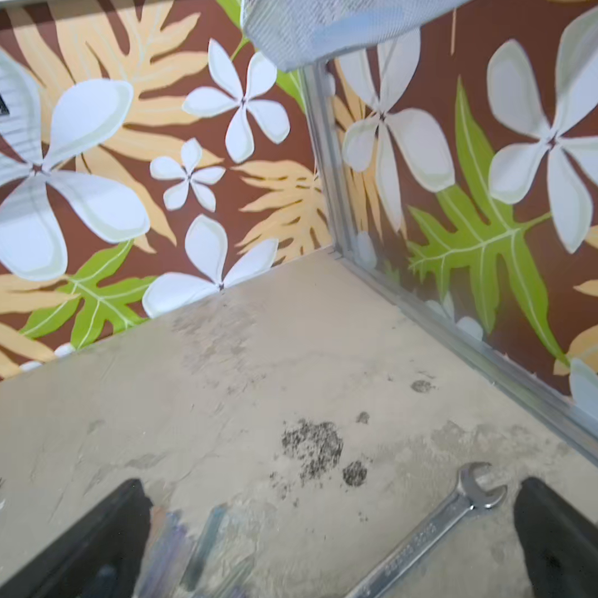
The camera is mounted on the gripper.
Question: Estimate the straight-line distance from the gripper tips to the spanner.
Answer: approx. 7.5 inches

